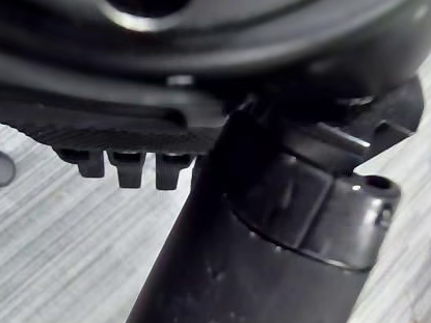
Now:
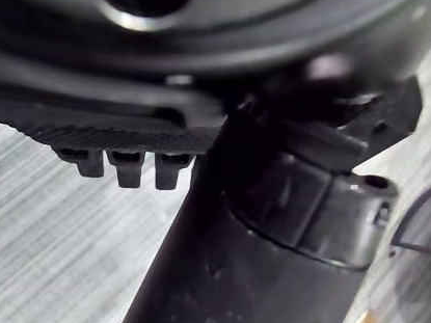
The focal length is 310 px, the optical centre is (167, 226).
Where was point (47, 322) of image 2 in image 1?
out of view
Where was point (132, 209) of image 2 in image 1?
[150, 210]
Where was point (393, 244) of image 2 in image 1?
out of view
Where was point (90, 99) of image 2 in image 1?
on the gripper
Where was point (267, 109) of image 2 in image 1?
on the gripper
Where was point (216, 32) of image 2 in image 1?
on the gripper
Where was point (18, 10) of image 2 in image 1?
on the gripper
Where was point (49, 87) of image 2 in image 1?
on the gripper
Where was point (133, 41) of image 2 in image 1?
on the gripper
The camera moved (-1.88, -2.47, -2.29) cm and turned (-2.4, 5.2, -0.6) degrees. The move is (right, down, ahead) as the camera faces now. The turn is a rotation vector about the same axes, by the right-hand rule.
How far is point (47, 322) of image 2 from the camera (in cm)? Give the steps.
Same point in image 1: out of view, so can't triangulate
Estimated depth ≈ 64.2 cm
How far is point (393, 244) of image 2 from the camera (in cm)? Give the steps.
Same point in image 1: out of view, so can't triangulate
Estimated depth ≈ 115.3 cm
